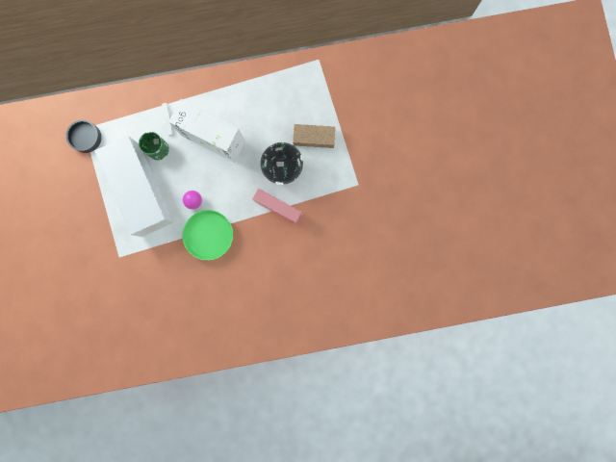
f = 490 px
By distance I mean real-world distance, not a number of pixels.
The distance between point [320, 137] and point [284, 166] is 10.6 cm.
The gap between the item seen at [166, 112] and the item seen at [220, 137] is 1.9 cm.
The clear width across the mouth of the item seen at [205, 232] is 10.9 cm.
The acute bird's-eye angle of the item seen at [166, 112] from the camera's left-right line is 78 deg.
